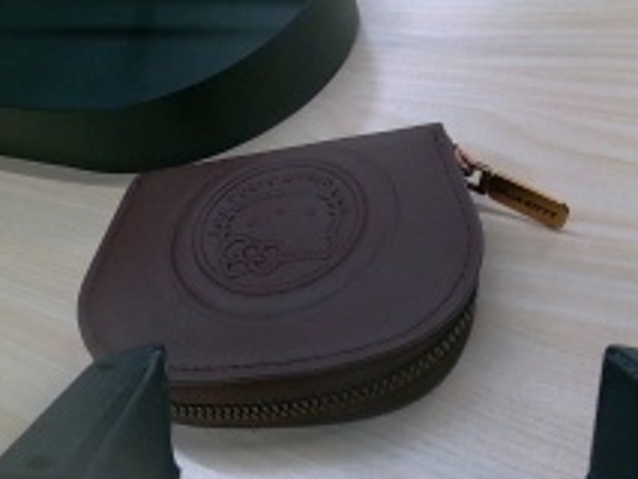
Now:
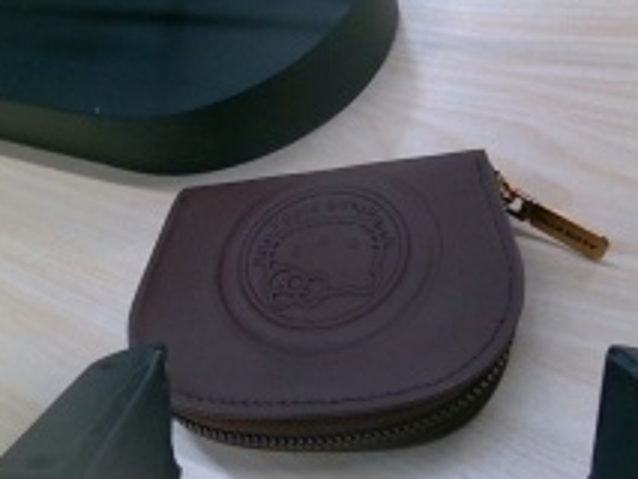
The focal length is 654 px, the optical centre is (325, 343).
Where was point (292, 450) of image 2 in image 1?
[248, 424]
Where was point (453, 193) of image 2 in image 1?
[411, 161]
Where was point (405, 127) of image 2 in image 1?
[366, 117]
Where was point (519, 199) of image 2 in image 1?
[478, 170]
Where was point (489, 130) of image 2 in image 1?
[449, 116]
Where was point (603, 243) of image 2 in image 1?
[563, 211]
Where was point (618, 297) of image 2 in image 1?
[582, 263]
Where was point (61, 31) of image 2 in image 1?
[28, 48]
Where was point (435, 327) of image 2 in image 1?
[394, 287]
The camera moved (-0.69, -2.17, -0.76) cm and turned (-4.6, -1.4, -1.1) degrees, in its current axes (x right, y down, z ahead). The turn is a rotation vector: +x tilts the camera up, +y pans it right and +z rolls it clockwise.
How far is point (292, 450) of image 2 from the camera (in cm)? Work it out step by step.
Match in image 1: (248, 424)
Lens distortion: small
Corrected for the turn = (248, 424) rotated by (4.6, 1.4, 1.1) degrees = (264, 370)
Shift in y = 370 − 450 = -80 px
Pixels from centre = 370 − 343 = 27 px
Depth = (focal length × move down − pixels from centre × move ahead) / shift = (654 × (-2.17) − 27 × (-0.76)) / (-80) = (-1419.18 − (-20.52)) / (-80) = -1398.66 / (-80) = 17.5 cm
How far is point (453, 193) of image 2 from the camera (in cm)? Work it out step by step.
Match in image 1: (411, 161)
Lens distortion: small
Corrected for the turn = (411, 161) rotated by (4.6, 1.4, 1.1) degrees = (434, 104)
Shift in y = 104 − 193 = -89 px
Pixels from centre = 104 − 343 = -239 px
Depth = (focal length × move down − pixels from centre × move ahead) / shift = (654 × (-2.17) − (-239) × (-0.76)) / (-89) = (-1419.18 − 181.64) / (-89) = -1600.82 / (-89) = 18.0 cm
